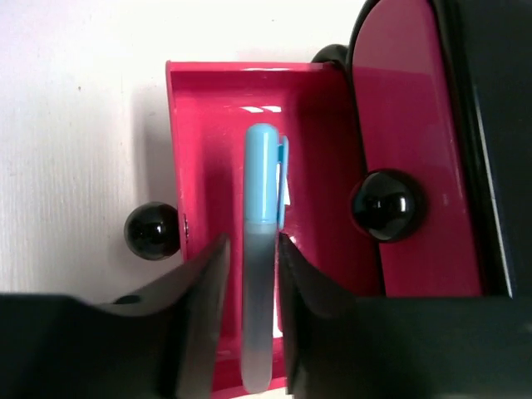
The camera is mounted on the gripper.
The gripper needs to line up with the light blue pen @ x=260, y=166; what side-to-side move does that take in m? right by 0.004 m
How far forward of the tool tip is the light blue pen @ x=260, y=166, along the tool axis in m? ~0.015 m
